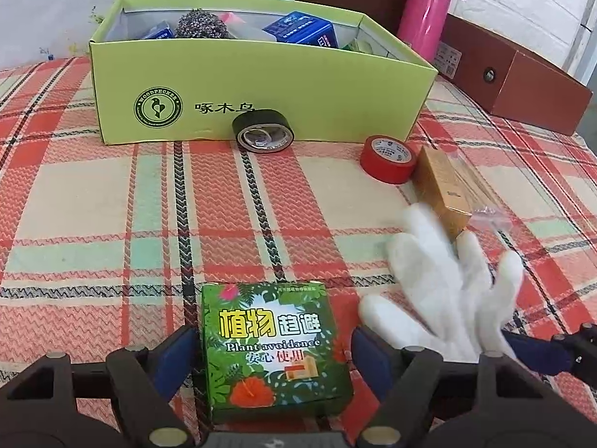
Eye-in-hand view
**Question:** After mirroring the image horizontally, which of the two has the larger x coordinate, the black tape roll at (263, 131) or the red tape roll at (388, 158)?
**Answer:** The black tape roll.

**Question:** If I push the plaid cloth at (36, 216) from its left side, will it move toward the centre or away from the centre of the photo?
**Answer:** Toward the centre.

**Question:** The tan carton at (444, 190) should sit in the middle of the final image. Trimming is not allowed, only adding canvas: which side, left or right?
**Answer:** Right.

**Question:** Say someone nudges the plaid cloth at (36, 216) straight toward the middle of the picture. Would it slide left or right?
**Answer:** Right.

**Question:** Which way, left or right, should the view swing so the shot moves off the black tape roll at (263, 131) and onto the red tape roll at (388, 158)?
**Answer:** Right.

